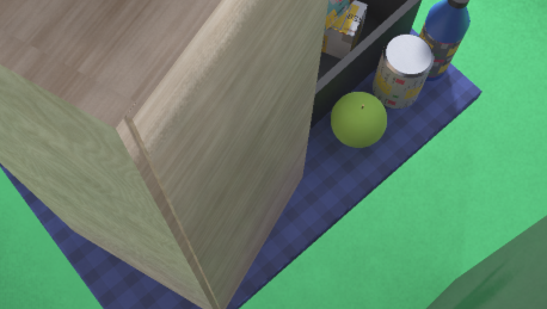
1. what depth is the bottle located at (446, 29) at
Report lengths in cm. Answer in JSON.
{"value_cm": 86.4}
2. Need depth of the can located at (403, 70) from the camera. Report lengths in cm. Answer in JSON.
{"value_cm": 87.7}
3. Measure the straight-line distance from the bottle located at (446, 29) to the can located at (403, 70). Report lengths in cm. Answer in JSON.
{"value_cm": 8.4}
